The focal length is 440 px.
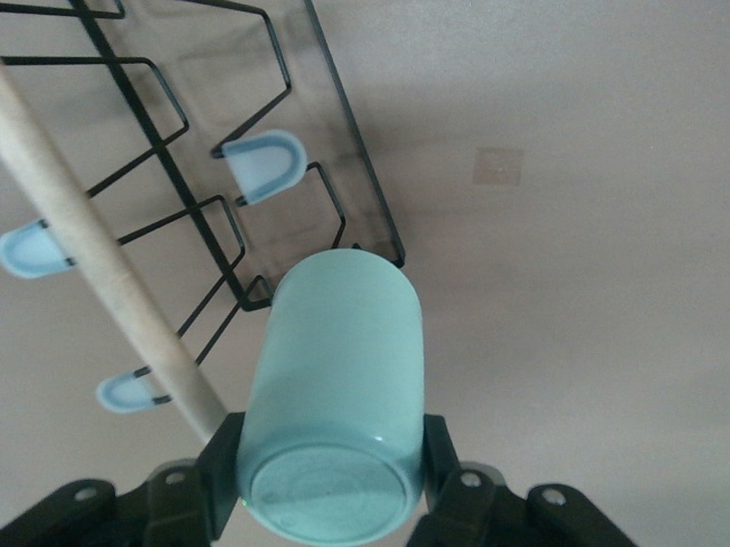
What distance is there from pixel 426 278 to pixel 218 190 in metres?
0.160

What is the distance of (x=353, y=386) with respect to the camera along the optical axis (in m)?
0.130

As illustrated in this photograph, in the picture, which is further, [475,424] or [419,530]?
[475,424]

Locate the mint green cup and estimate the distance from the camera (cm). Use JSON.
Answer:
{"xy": [338, 398], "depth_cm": 12.7}

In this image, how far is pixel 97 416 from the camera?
0.425 metres

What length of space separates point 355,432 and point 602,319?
272 millimetres

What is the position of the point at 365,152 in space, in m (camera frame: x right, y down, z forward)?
(-0.002, -0.080, 0.285)

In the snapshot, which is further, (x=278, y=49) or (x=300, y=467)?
(x=278, y=49)

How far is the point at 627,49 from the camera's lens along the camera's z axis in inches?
9.72

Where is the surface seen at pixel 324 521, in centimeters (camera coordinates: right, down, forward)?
(-1.3, 7.5, 13.3)

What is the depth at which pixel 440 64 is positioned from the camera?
0.851 ft

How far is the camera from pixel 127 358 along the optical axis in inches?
15.24

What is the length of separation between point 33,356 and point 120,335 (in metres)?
0.096

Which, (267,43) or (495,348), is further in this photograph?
(495,348)

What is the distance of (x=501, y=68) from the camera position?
0.257 meters

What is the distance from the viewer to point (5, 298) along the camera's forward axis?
0.368 m

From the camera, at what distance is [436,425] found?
0.472 feet

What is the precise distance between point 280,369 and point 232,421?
2.5cm
